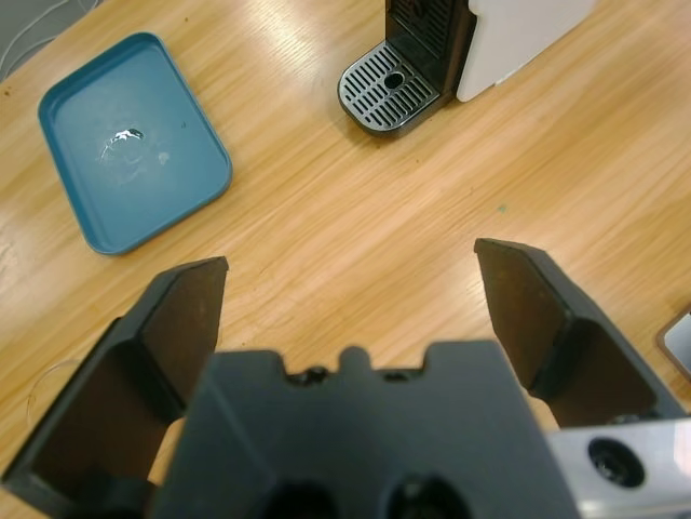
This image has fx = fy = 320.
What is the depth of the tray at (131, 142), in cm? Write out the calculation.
Physical span ~ 17.1 cm
Edges: (62, 183), (197, 103)
Apparent span = sqrt((197 - 62)**2 + (183 - 103)**2) = 157 px
Depth = focal length * physical span / apparent span = 320 * 17.1 / 157 = 34.9 cm
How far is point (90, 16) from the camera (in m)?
0.392
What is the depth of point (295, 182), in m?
0.328
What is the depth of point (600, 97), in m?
0.312
